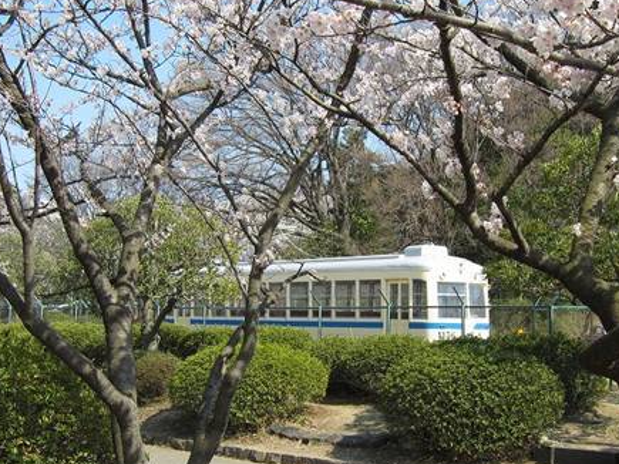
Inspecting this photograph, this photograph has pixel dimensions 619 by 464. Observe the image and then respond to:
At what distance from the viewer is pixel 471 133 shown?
871cm

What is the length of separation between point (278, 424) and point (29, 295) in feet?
25.9

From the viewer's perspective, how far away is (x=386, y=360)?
13.2 m

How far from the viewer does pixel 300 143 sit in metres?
6.31

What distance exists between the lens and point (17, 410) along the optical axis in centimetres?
518

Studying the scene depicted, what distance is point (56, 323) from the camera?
73.3ft

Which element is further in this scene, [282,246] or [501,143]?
[282,246]

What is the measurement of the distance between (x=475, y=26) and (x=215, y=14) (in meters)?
2.45

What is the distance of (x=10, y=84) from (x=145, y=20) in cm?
143

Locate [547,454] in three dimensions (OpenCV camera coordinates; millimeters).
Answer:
(2607, 2443, 8985)

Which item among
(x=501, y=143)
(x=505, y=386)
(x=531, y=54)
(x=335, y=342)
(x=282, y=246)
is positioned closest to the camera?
(x=531, y=54)

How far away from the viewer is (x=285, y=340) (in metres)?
15.2

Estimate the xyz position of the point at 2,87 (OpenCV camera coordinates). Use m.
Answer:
(-1.79, -0.84, 4.86)

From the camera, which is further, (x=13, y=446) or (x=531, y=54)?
(x=13, y=446)

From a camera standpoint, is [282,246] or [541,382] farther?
[282,246]

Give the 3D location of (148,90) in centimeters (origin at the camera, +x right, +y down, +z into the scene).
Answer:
(-109, -96, 566)

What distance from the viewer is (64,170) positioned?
226 inches

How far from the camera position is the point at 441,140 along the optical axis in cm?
613

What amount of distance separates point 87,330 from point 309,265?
5502 millimetres

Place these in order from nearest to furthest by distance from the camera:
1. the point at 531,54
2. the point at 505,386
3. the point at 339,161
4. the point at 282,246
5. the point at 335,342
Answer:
the point at 531,54, the point at 505,386, the point at 335,342, the point at 282,246, the point at 339,161

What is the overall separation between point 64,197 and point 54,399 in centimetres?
141

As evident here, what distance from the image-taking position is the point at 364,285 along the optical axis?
18855 mm

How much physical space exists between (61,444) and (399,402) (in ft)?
16.8
